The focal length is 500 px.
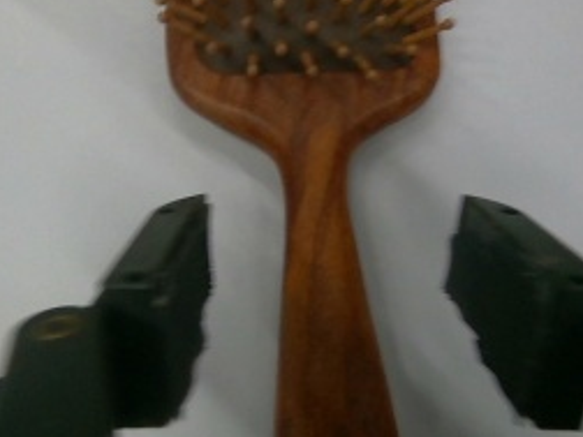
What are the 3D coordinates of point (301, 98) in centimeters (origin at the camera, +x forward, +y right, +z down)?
(14.7, 0.3, -3.5)

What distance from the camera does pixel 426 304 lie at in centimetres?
14.3

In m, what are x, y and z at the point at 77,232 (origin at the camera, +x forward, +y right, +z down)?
(0.141, -0.061, 0.004)

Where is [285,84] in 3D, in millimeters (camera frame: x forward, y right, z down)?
(148, -2, -40)

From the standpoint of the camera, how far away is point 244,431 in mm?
130

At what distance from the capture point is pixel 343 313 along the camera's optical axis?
12.9 cm

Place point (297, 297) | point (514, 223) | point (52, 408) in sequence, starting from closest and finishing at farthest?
point (52, 408) < point (514, 223) < point (297, 297)

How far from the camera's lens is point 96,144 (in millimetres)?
149

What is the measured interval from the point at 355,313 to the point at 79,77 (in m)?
0.110

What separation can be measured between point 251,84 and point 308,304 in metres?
0.066

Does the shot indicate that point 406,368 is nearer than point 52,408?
No

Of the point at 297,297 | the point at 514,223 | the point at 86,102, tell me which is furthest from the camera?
the point at 86,102

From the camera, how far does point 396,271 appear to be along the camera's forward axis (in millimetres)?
145

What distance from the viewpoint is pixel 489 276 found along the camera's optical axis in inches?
3.40

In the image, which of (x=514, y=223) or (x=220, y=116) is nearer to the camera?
(x=514, y=223)

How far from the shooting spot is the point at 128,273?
7.2 centimetres

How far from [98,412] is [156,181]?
0.335ft

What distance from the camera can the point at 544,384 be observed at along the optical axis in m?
0.074

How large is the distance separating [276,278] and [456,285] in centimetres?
5.6

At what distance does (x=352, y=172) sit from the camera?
0.152m

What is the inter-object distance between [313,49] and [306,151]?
3.2 centimetres
